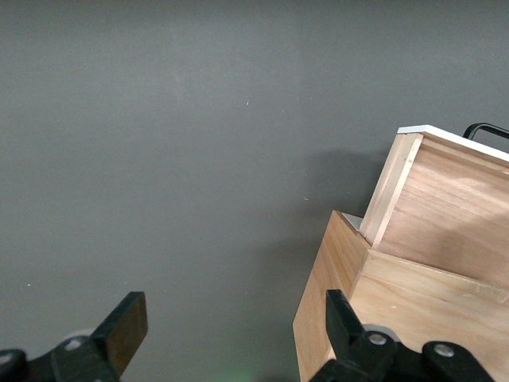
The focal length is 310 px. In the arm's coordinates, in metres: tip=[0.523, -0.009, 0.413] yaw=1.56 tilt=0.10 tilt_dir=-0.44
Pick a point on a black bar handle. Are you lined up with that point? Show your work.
Black bar handle: pixel (488, 127)
Going straight down, the gripper lands at: (260, 187)
Error right in the image ≈ 0.309 m
Error up in the image ≈ 0.098 m
Image right, in the arm's axes = (cos(yaw), sin(yaw)) = (cos(1.56), sin(1.56)) = (0.011, 1.000)
Image up, in the arm's axes = (-sin(yaw), cos(yaw)) = (-1.000, 0.011)
Move = error right · image right + error up · image up = 0.309 · (0.011, 1.000) + 0.098 · (-1.000, 0.011) = (-0.095, 0.310) m
Target = tip + move = (0.523, -0.009) + (-0.095, 0.310) = (0.428, 0.301) m
Length of the move = √((-0.095)² + 0.310²) = 0.324 m
Lined up (within 0.02 m)? 0.324 ≥ 0.02, so no
